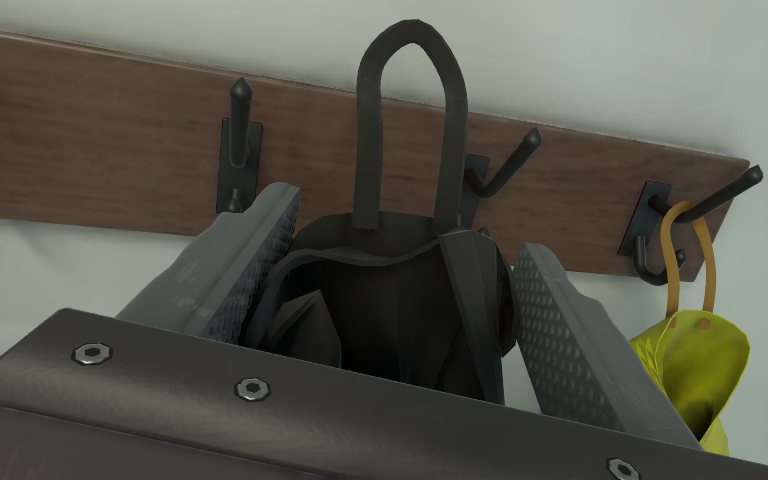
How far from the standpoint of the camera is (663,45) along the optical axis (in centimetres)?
34.1

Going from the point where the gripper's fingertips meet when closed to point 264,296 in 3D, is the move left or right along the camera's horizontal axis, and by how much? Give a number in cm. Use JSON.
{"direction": "left", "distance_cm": 3.8}

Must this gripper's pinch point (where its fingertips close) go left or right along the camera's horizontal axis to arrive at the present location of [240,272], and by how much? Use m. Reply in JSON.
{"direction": "left", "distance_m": 0.040}

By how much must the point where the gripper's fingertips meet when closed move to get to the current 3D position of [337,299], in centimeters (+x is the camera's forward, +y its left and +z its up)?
(-0.6, 2.4, -1.9)

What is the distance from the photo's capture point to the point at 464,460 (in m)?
0.064

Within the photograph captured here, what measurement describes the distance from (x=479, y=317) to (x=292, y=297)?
0.066 m

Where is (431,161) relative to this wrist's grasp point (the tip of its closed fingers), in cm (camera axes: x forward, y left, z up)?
(13.5, -2.2, 5.0)

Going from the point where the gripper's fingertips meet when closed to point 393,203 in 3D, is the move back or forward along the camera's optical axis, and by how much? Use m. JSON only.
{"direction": "forward", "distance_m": 0.142}

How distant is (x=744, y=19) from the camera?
1.129 ft

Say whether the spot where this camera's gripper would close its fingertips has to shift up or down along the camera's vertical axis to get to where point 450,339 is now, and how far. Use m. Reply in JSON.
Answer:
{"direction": "down", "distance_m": 0.033}

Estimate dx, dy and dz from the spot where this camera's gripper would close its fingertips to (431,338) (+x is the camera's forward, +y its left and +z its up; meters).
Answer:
(-0.008, -0.009, -0.032)

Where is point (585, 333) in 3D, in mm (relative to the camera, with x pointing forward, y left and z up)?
(128, -50, -23)

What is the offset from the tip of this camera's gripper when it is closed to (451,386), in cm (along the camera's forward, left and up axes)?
(0.1, -1.7, -5.1)

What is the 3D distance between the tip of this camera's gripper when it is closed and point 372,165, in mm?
34

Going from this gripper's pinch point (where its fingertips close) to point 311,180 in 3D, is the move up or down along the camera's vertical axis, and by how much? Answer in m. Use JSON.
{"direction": "up", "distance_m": 0.037}

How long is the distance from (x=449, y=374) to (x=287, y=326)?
0.292 ft

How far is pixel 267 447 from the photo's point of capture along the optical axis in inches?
2.32

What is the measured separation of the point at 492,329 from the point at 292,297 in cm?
6.8

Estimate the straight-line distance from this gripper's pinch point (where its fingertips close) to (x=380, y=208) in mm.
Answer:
144

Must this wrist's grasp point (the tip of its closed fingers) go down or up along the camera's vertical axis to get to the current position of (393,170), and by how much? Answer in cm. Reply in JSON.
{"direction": "up", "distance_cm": 4.4}
